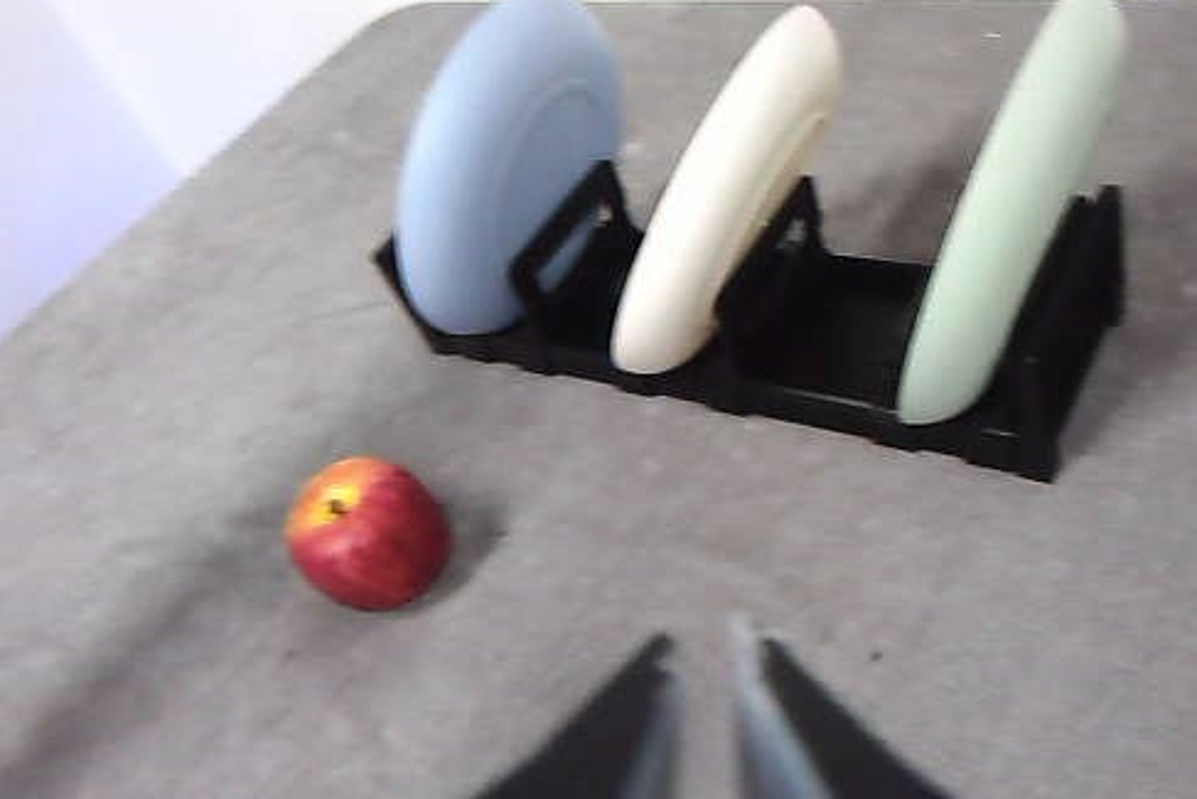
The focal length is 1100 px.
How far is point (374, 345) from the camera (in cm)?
72.1
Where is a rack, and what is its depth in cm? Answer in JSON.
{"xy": [999, 431], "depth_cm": 49.5}
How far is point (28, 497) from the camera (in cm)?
71.5
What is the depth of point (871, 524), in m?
0.512
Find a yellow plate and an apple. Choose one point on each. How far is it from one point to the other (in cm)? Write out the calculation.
Yellow plate: at (731, 188), depth ≈ 47.5 cm
Apple: at (369, 532), depth ≈ 52.0 cm
Offset across the image ≈ 22.7 cm
Depth offset = 52.0 − 47.5 = 4.5 cm
Total distance = √(offset across the image² + depth offset²) = √(22.7² + 4.5²) = 23.1 cm
